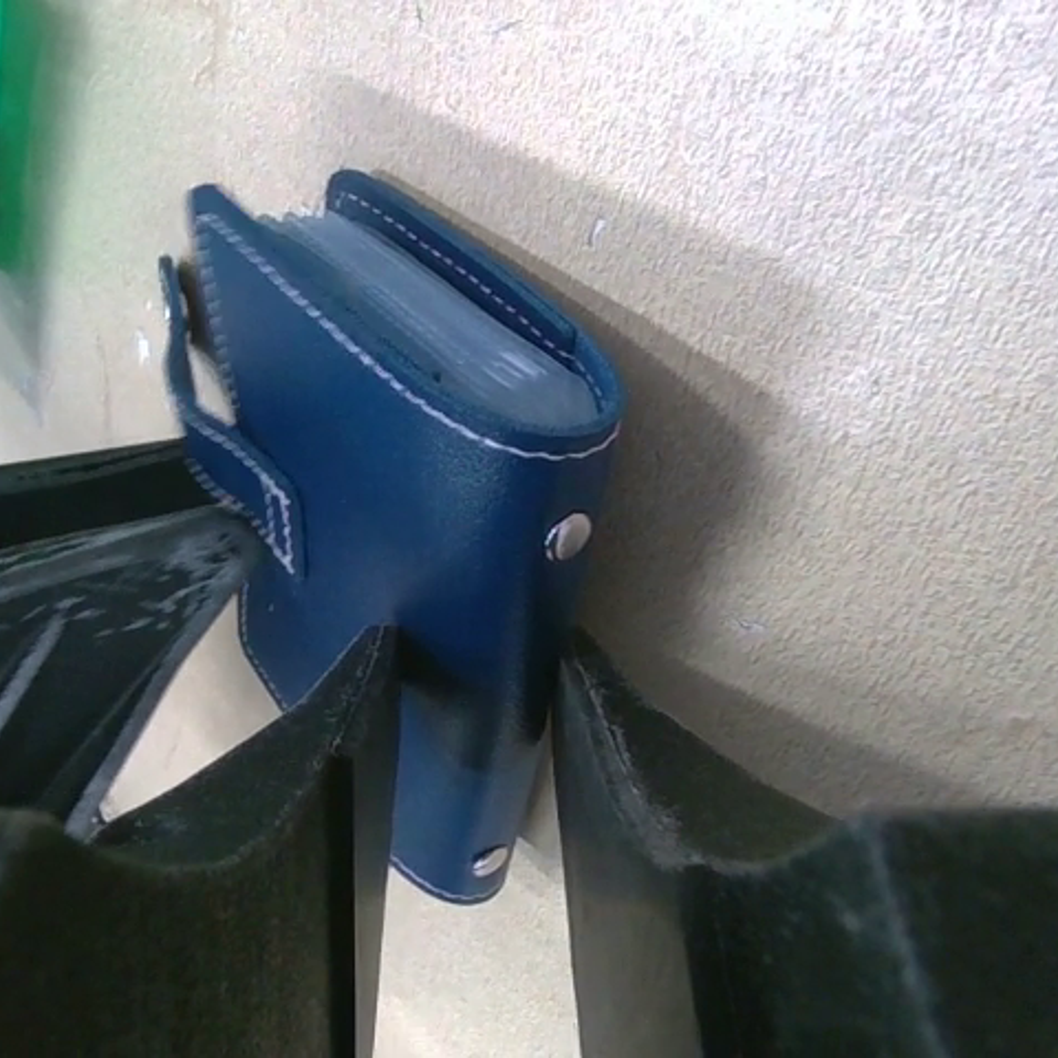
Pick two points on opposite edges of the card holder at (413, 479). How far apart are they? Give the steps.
Physical size ≈ 10.6 cm
Edge pixels: (335, 174), (520, 821)
Size in the image = √((520 − 335)² + (821 − 174)²) = 673 px
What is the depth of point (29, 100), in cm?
22.6
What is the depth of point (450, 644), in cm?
12.9
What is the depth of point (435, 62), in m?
0.134
